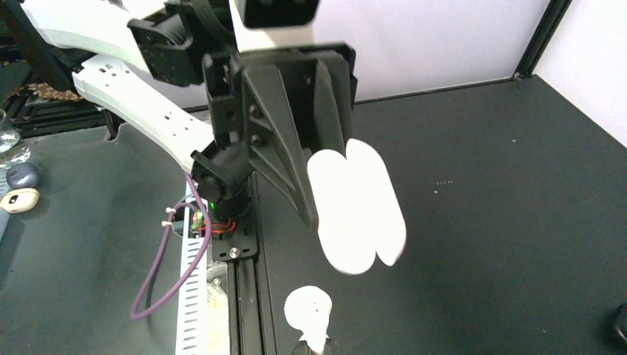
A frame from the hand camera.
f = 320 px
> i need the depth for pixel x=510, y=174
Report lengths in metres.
0.583 m
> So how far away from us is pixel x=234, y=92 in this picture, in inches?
7.4 in
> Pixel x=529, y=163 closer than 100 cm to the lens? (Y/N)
Y
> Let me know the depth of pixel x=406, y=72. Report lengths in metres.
0.793 m
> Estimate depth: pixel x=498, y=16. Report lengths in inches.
28.4 in
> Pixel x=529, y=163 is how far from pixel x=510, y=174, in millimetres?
53 mm
